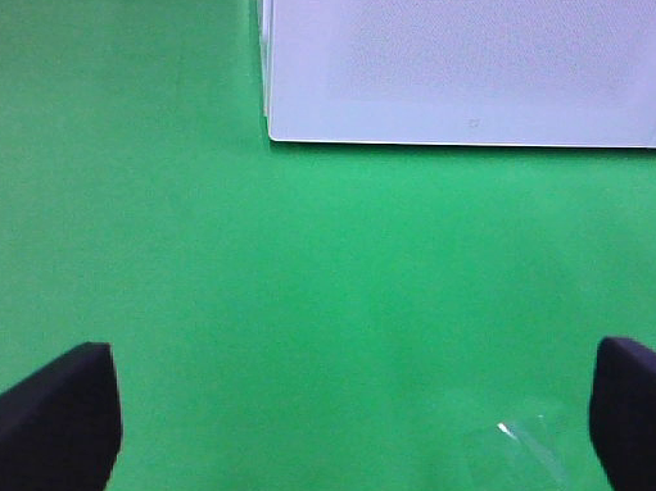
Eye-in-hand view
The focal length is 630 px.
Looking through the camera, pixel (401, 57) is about 17.2 in away.
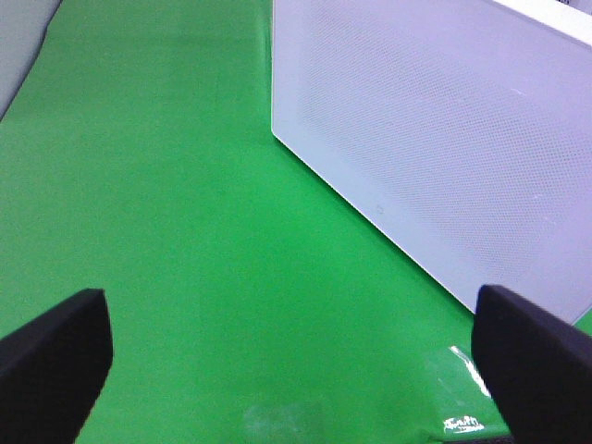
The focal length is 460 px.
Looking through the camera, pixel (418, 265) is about 16.1 in away.
